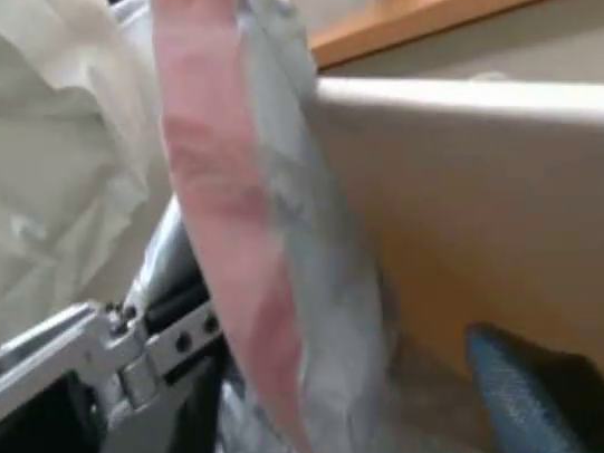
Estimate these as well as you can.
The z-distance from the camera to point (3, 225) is 41.6 cm.
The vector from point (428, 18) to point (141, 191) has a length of 26.5 cm.
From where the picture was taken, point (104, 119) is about 42.6 cm away.
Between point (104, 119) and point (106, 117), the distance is 0.3 cm.
